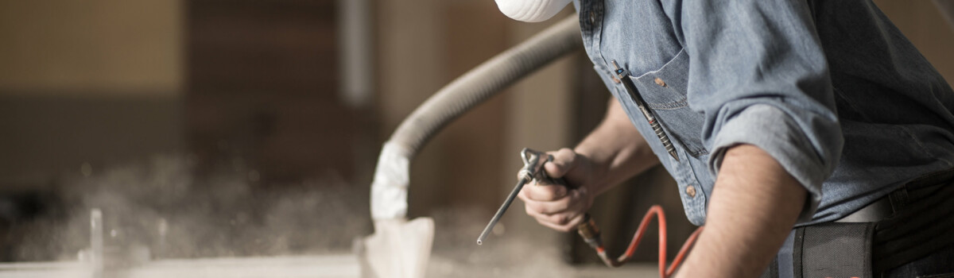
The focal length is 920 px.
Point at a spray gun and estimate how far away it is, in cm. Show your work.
Position in the image: (525, 179)
Edges: (477, 237), (561, 178)
Apparent size = sqrt((561 - 477)^2 + (237 - 178)^2) = 103 px
Real size ≈ 17.7 cm
Depth = focal length * real size / apparent size = 920 * 17.7 / 103 = 158.1 cm
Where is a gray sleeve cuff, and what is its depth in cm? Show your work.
Position in the image: (777, 145)
Edges: (731, 119), (824, 181)
Apparent size = sqrt((824 - 731)^2 + (181 - 119)^2) = 112 px
Real size ≈ 13.2 cm
Depth = focal length * real size / apparent size = 920 * 13.2 / 112 = 108.4 cm
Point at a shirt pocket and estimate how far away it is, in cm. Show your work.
Position in the image: (672, 102)
Edges: (658, 68), (697, 156)
Apparent size = sqrt((697 - 658)^2 + (156 - 68)^2) = 96 px
Real size ≈ 14.5 cm
Depth = focal length * real size / apparent size = 920 * 14.5 / 96 = 139.0 cm
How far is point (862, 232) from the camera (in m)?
1.340
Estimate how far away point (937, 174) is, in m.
1.358
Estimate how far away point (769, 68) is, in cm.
111.2
